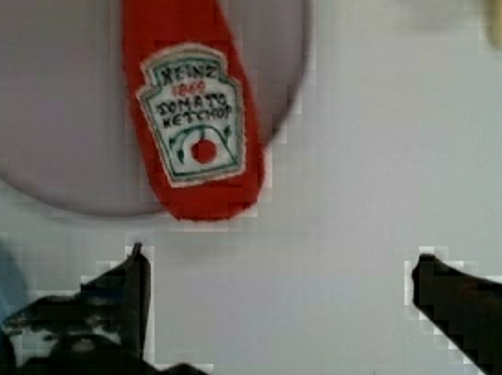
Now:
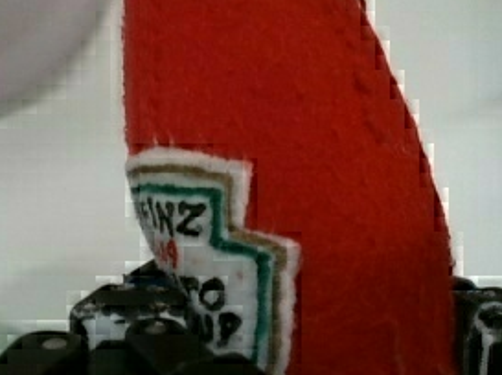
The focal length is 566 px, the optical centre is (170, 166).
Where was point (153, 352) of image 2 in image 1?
on the gripper
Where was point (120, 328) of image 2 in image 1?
on the gripper
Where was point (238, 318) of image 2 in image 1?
moved
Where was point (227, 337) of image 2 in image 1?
moved
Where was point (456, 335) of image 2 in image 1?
on the gripper
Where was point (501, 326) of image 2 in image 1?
on the gripper
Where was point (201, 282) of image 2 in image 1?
moved
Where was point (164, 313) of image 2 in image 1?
on the gripper
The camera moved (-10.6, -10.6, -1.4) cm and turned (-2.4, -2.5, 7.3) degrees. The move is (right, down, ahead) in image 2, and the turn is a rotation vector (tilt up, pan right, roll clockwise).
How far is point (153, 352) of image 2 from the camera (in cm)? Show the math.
Same point in image 1: it moves with the camera, so can't triangulate
Estimated depth ≈ 9.9 cm
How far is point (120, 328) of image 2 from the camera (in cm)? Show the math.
Same point in image 1: it moves with the camera, so can't triangulate
Estimated depth ≈ 11.0 cm
